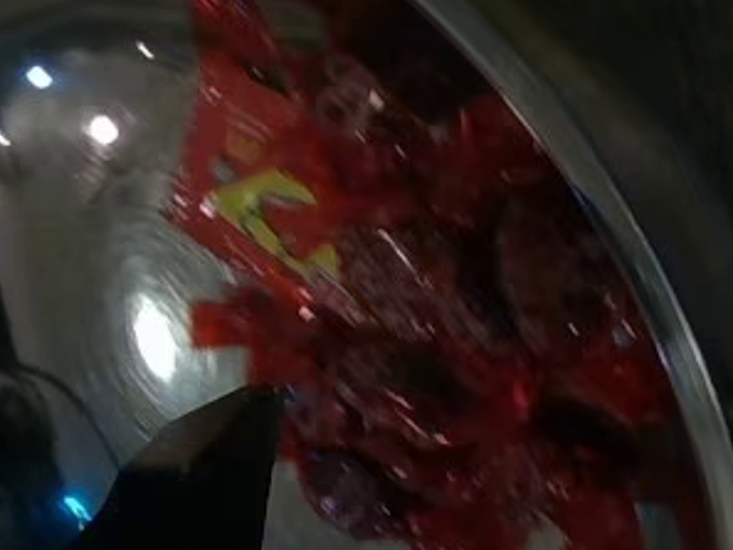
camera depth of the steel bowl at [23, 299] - 21 centimetres.
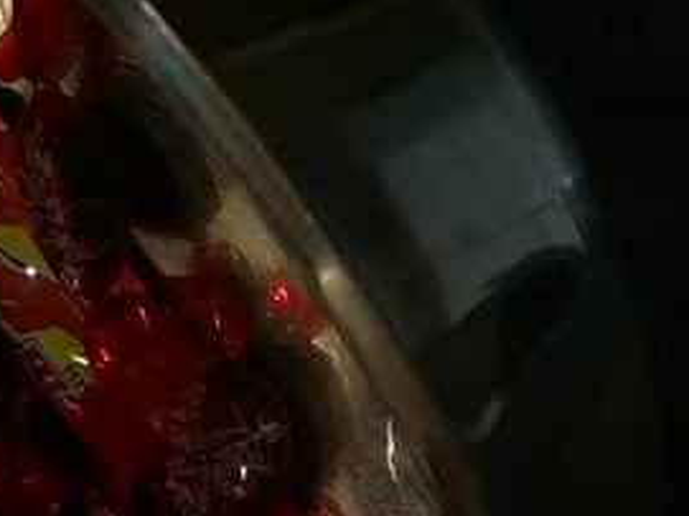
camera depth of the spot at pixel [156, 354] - 15 centimetres.
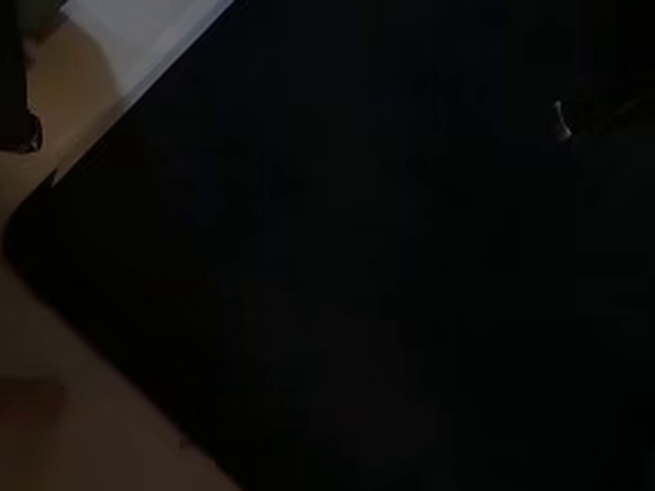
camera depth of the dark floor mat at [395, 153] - 69 centimetres.
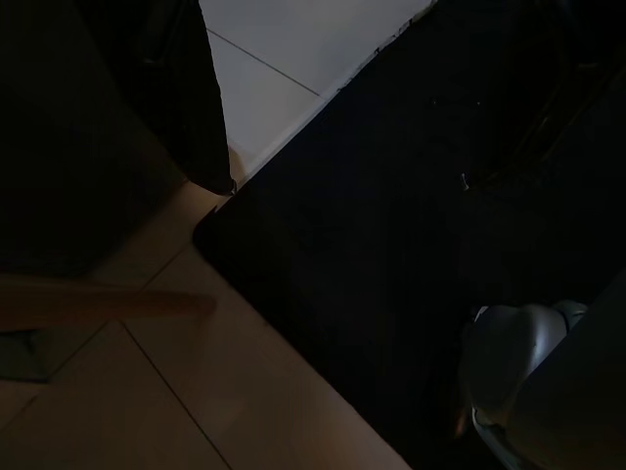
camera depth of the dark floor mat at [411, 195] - 68 centimetres.
